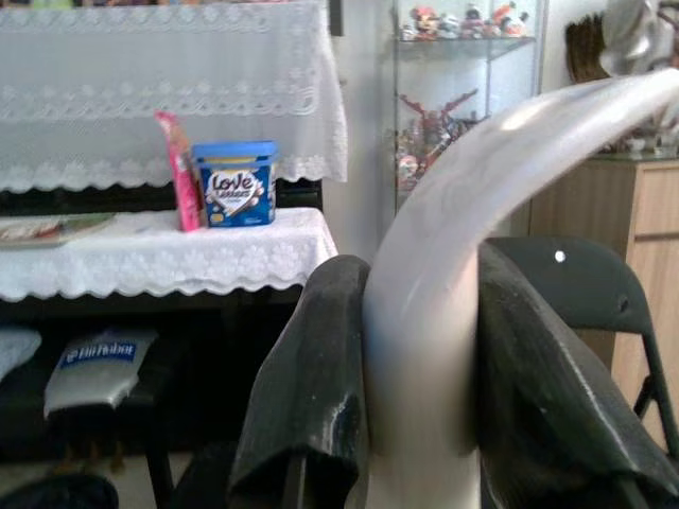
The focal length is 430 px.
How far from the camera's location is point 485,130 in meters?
0.066

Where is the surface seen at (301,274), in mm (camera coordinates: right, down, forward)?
(-68, 47, 778)

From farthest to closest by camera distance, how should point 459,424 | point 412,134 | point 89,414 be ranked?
point 412,134 > point 89,414 > point 459,424

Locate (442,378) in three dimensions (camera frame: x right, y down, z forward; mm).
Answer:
(16, 20, 65)

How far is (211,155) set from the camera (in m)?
0.798

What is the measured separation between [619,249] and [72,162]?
1.217 m

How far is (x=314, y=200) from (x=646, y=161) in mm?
693

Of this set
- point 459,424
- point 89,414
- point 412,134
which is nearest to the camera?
point 459,424

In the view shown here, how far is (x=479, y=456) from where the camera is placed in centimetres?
7.2

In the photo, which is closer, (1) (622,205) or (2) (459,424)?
(2) (459,424)

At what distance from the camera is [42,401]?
30.95 inches

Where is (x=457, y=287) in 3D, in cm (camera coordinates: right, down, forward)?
(1.7, 0.6, 6.2)

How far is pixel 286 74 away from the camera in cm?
95.2

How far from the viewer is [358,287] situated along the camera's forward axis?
0.247 feet

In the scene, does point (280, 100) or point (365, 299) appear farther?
point (280, 100)

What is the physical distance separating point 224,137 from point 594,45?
93.4 cm

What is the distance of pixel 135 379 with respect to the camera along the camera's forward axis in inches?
31.96

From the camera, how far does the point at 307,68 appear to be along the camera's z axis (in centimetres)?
95.0

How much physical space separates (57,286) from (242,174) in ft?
1.268

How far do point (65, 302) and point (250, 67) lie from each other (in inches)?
23.93

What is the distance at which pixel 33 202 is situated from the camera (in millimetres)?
980

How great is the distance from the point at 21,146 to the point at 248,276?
24.88 inches

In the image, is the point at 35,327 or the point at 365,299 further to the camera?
the point at 35,327
